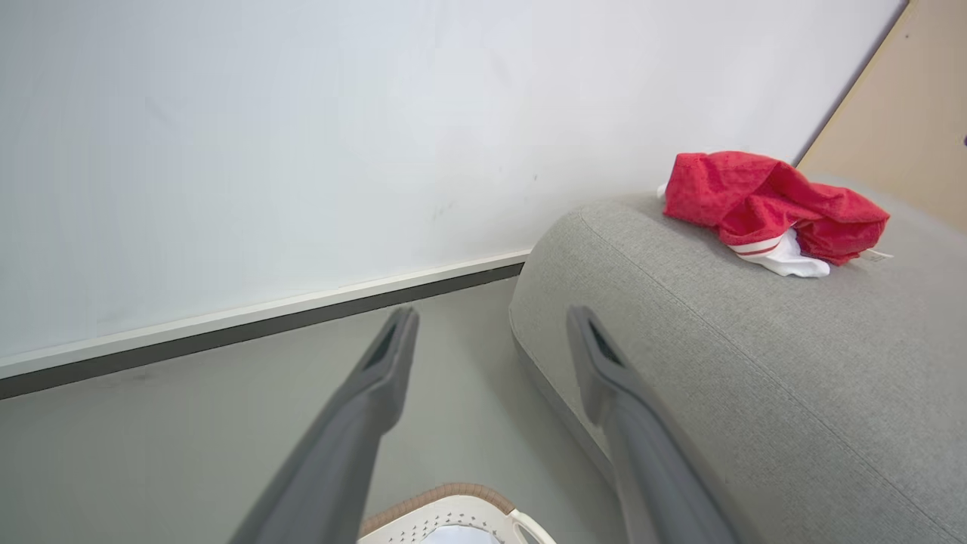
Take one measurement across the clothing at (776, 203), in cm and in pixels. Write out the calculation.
Physical size ≈ 8.2 cm
Opposite edges: (770, 239), (784, 162)
Size in pixels = √((784 − 770)² + (239 − 162)²) = 78 px
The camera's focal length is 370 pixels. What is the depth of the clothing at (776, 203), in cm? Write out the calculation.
Depth = focal length × physical size ÷ size in pixels = 370 × 8.2 ÷ 78 = 38.9 cm
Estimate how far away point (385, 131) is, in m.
0.51
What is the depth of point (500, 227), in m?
0.77
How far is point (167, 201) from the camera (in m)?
0.43
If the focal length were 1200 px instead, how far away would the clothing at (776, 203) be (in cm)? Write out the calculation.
Depth = focal length × physical size ÷ size in pixels = 1200 × 8.2 ÷ 78 = 126.2 cm
